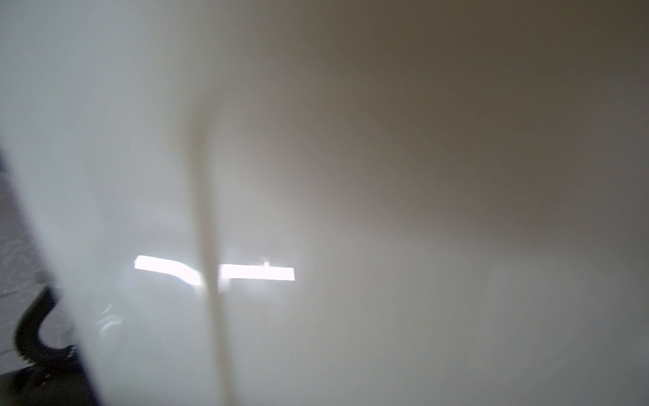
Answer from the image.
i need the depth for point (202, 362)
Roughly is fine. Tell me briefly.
9 inches, roughly.

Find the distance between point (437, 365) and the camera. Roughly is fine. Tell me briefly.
Roughly 8 inches.

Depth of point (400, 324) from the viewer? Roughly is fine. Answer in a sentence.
That's 7 inches.

